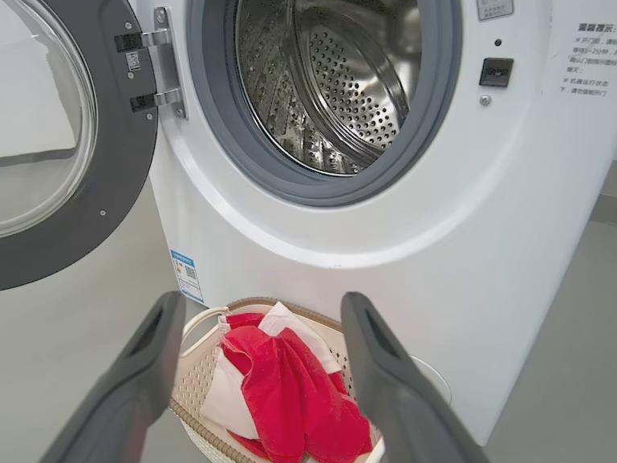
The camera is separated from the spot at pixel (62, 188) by 509 mm.
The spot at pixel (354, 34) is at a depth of 842 mm.
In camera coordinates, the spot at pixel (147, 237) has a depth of 1137 mm.
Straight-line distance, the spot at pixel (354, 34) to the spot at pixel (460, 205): 544 mm.
